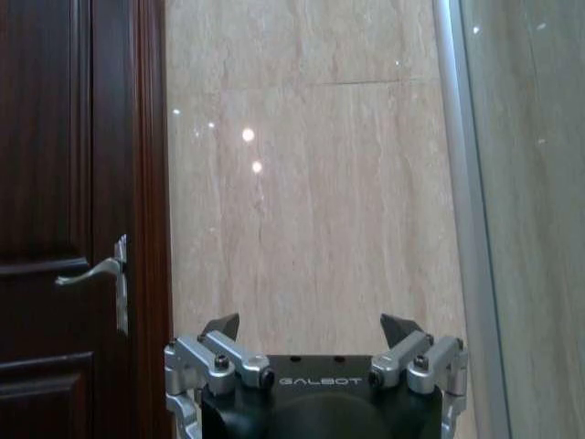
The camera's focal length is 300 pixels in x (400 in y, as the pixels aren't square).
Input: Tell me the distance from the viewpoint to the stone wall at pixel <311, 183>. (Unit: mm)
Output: I'd estimate 533 mm.
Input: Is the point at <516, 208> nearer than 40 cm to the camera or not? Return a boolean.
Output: False
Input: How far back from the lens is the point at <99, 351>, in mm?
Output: Approximately 577 mm.
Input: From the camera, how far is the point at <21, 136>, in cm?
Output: I'd estimate 60.6 cm.
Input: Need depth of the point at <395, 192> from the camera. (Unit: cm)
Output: About 54.1 cm.
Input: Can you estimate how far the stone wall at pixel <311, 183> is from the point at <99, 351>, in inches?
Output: The distance is about 19.0 in.
